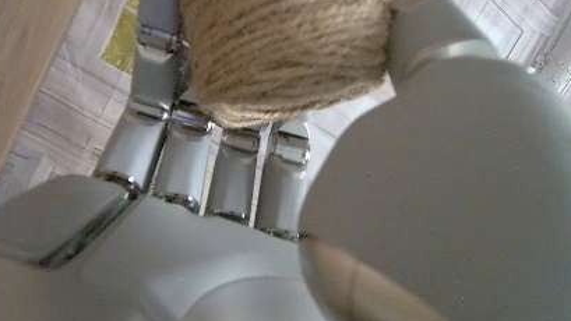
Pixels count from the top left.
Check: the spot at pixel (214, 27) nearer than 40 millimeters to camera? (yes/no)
no
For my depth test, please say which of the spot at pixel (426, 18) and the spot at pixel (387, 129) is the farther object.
Farther: the spot at pixel (426, 18)
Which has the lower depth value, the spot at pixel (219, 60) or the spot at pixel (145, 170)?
The spot at pixel (219, 60), by the look of it.
